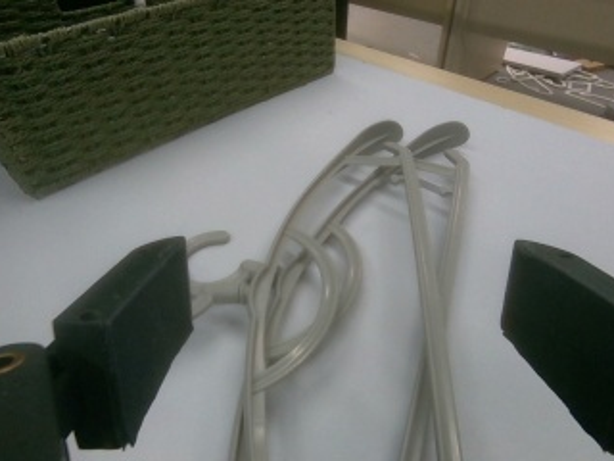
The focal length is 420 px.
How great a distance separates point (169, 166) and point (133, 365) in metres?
0.340

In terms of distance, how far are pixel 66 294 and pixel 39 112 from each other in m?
0.150

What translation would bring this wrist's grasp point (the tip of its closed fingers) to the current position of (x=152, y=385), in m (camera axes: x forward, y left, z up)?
(-0.033, 0.039, -0.023)

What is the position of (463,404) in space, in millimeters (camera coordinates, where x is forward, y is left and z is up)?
(216, -81, -90)

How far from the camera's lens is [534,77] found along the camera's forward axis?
2.124 meters

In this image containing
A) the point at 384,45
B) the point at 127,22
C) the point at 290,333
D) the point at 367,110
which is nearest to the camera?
the point at 290,333

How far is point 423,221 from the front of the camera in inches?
11.27

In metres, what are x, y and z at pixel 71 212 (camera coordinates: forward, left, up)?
(0.340, 0.192, 0.015)

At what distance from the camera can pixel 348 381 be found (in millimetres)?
227

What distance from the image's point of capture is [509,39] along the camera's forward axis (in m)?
1.620

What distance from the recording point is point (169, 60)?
1.239 feet

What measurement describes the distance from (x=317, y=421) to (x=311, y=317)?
0.210 feet

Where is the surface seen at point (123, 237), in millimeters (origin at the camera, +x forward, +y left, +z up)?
(317, 139, -5)

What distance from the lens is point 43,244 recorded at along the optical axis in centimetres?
31.3

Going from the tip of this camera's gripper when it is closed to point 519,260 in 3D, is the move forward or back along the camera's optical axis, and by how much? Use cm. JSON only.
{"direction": "back", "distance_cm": 1.8}

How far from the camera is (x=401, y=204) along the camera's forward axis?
0.338m

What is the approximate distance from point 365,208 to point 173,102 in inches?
8.39

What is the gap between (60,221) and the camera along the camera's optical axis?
0.331m

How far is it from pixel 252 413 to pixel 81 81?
11.41 inches

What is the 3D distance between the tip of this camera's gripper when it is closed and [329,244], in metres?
0.193

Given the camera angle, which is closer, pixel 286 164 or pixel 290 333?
pixel 290 333

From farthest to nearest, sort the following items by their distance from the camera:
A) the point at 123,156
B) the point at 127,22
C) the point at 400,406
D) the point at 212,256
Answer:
the point at 123,156 → the point at 127,22 → the point at 212,256 → the point at 400,406

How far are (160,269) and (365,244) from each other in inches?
9.21

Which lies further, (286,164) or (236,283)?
(286,164)

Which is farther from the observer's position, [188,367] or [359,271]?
[359,271]

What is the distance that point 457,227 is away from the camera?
300mm

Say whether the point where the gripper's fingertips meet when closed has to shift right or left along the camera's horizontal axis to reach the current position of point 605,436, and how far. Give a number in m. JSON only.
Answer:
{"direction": "right", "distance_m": 0.042}
